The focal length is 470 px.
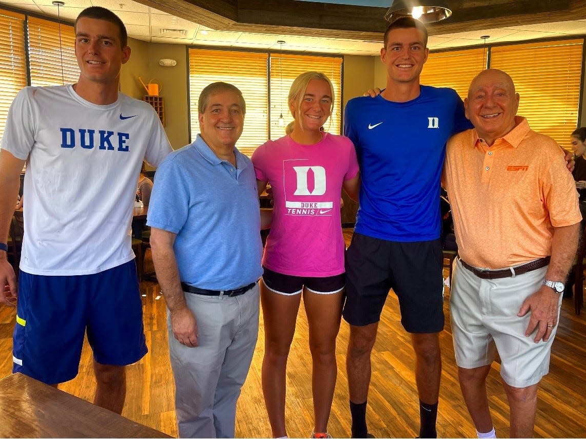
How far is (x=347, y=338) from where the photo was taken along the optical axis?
376 centimetres

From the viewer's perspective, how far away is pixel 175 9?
197 inches

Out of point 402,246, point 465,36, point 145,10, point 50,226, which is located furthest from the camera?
point 465,36

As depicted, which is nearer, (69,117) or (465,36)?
(69,117)

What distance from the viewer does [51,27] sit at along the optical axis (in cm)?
643

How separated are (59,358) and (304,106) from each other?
56.0 inches

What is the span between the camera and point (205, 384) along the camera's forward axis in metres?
1.81

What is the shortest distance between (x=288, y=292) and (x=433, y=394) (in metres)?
0.91

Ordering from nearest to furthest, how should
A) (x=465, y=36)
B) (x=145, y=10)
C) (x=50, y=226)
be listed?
(x=50, y=226)
(x=145, y=10)
(x=465, y=36)

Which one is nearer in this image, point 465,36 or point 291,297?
point 291,297

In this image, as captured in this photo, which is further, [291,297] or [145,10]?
[145,10]

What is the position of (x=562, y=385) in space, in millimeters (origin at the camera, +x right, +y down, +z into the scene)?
(1697, 1048, 2990)

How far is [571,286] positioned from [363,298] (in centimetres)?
385

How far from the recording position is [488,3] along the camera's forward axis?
6.01m

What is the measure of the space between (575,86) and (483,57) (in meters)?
1.52

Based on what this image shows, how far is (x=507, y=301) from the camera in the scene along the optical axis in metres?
1.91

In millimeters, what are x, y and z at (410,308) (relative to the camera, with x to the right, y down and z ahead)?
(544, 410, 2191)

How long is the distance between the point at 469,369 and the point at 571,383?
138cm

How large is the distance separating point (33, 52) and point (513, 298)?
661 cm

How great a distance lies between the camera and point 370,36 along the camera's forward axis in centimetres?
661

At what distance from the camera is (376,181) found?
217cm

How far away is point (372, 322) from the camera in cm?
223

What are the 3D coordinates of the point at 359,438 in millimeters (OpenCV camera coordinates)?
(328, 1081, 2337)
